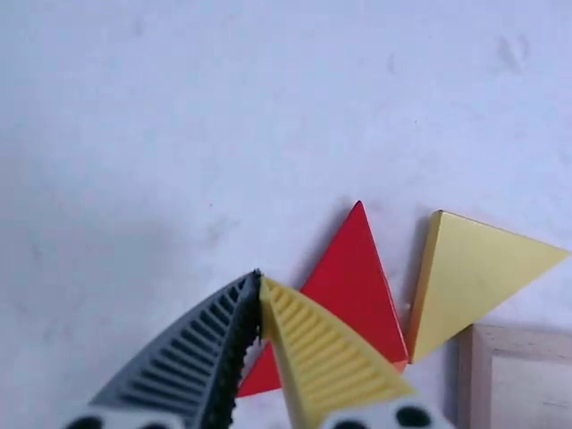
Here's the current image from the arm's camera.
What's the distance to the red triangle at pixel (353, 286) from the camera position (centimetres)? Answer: 16.3 centimetres, roughly.
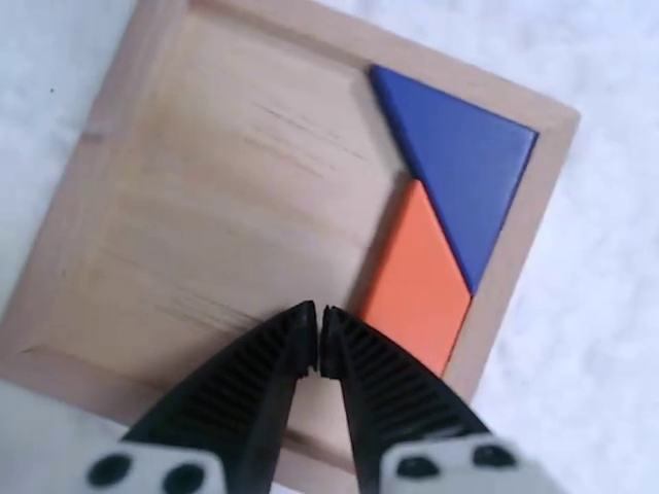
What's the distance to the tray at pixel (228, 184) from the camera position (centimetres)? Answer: 12.4 centimetres, roughly.
